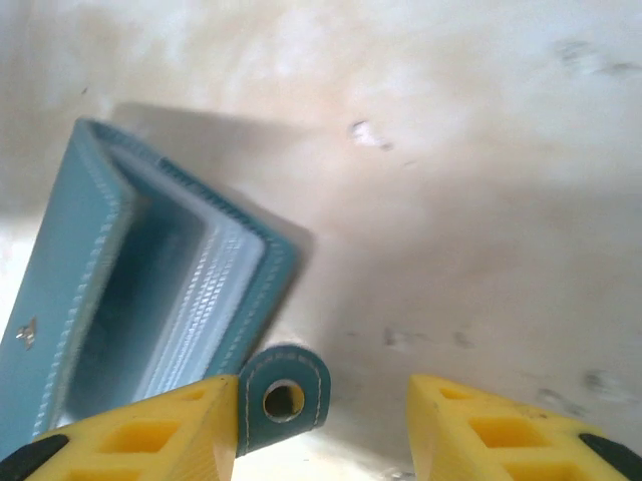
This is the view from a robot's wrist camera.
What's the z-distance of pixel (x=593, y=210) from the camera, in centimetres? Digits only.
8.6

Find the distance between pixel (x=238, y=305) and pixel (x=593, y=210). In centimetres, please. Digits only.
9.1

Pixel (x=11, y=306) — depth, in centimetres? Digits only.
16.0

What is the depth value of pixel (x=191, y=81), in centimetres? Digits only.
12.4

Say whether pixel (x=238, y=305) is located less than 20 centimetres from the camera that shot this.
yes

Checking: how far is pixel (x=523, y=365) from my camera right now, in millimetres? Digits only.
93

